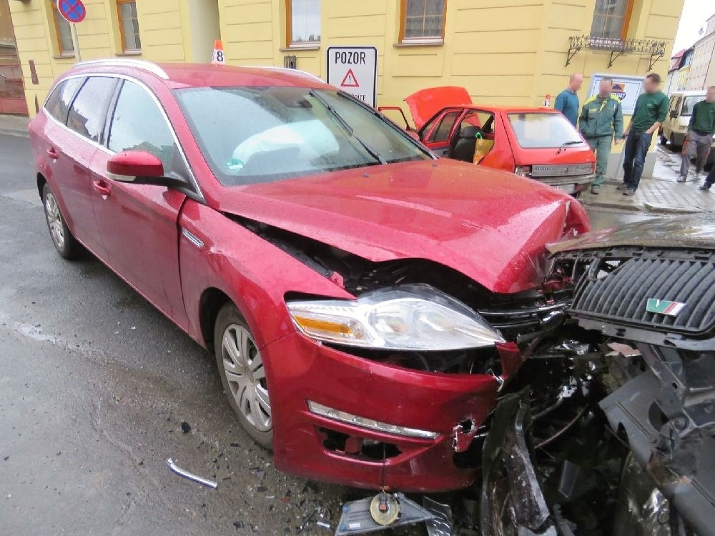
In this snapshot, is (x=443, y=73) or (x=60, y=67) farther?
(x=60, y=67)

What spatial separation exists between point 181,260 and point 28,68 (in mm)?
19200

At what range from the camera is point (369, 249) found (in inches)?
74.0

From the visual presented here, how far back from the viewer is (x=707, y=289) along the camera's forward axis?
4.28 feet

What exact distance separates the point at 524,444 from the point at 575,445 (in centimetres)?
34

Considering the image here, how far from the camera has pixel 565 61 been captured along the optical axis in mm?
9156

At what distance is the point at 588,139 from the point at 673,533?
8899 mm

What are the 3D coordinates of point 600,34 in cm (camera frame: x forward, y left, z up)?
(952, -474, 454)

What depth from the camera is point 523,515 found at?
1.50m

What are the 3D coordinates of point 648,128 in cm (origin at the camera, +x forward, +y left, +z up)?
(877, -521, 249)

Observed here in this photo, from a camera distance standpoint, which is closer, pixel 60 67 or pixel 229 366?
pixel 229 366

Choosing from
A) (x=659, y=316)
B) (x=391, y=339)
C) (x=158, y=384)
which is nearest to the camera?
(x=659, y=316)

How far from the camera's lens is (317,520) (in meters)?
2.05

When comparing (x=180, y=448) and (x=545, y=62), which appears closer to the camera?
(x=180, y=448)

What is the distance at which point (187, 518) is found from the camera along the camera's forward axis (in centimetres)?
206

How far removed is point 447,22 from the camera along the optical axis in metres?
9.56

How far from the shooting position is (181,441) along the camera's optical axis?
8.16ft

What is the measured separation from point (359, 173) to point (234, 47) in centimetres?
1081

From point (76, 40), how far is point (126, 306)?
891 centimetres

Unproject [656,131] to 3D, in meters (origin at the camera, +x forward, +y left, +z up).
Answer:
(9.10, -5.56, 2.55)

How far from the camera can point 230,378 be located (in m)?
2.47

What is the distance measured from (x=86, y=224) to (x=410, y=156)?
8.35ft

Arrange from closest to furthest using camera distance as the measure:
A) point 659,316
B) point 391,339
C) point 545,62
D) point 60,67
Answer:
point 659,316
point 391,339
point 545,62
point 60,67
